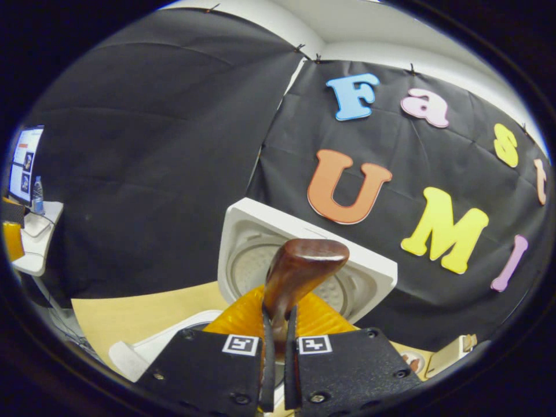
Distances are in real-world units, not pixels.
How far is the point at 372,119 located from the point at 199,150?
811 millimetres

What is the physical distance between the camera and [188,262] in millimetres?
861

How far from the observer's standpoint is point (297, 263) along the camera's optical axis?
0.250 ft

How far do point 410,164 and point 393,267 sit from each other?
67.7 centimetres

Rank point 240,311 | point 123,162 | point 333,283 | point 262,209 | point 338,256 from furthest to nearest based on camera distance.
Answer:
point 123,162 > point 262,209 > point 333,283 > point 240,311 > point 338,256

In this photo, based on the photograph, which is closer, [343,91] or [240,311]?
[240,311]

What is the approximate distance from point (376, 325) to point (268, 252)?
2.531 ft

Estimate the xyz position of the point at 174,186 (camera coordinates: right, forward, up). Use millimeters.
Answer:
(-487, 774, 119)

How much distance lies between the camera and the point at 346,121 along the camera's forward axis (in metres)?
0.75

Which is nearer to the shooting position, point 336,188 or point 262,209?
point 262,209

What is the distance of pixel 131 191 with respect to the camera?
761mm

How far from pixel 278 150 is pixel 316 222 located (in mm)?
451

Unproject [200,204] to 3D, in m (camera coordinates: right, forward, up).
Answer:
(-0.357, 0.798, 0.024)

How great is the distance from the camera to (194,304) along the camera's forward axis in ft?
1.41

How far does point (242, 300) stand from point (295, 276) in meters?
0.06

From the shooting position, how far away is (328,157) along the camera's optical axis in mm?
763

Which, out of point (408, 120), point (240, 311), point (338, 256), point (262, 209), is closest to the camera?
point (338, 256)

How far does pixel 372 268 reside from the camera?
16.6 centimetres

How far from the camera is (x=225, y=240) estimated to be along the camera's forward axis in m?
0.23

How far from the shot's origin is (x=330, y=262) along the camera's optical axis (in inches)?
2.97

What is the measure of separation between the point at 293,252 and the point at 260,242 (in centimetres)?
14.6

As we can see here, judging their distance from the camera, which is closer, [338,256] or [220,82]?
[338,256]

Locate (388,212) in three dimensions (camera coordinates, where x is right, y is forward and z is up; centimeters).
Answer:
(44.2, 65.1, -1.5)
